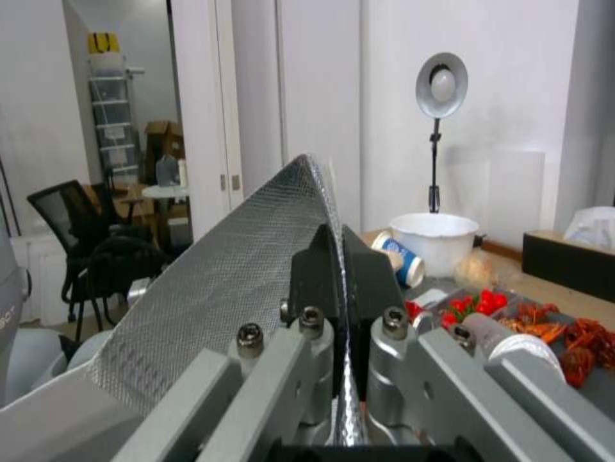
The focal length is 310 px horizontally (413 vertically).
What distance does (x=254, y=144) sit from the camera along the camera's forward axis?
1.31 m

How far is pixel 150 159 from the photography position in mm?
3504

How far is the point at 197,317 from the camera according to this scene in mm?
172

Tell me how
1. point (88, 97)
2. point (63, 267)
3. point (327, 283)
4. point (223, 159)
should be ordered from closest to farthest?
1. point (327, 283)
2. point (223, 159)
3. point (63, 267)
4. point (88, 97)

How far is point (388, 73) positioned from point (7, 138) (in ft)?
9.58

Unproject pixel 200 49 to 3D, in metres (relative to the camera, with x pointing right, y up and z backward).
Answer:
(-0.371, 0.462, -1.052)

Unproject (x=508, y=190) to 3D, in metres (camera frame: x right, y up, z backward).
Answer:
(0.576, 0.086, -0.895)

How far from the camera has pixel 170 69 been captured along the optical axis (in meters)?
3.59

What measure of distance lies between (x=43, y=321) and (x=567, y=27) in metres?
2.98

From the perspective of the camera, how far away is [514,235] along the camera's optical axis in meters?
0.89

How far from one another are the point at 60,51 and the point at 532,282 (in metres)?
3.29

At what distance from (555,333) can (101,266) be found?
6.313 feet

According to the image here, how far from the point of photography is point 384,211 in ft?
4.75

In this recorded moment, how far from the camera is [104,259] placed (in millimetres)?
1655

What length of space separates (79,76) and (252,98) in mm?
2316

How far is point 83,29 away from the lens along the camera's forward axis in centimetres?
291.4

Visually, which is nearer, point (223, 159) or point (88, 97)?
point (223, 159)

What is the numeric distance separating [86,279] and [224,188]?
3.587 ft

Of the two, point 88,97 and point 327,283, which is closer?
point 327,283

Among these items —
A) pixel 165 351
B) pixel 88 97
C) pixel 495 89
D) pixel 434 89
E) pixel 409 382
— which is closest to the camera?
pixel 409 382

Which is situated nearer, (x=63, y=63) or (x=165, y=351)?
(x=165, y=351)

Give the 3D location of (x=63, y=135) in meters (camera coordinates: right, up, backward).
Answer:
(-2.048, 0.591, -2.561)

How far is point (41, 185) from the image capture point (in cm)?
253.5
